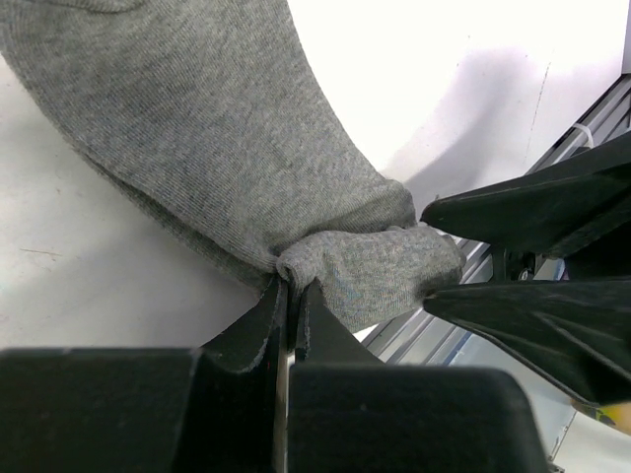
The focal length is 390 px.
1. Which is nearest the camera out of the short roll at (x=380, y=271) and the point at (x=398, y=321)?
Pretty sure it's the short roll at (x=380, y=271).
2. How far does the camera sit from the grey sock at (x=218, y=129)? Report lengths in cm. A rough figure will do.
It's roughly 13 cm from the lens.
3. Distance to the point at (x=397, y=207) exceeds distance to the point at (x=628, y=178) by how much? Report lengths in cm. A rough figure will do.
About 4 cm further away.
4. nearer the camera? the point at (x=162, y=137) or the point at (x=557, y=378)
The point at (x=162, y=137).
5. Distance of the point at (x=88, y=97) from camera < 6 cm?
No
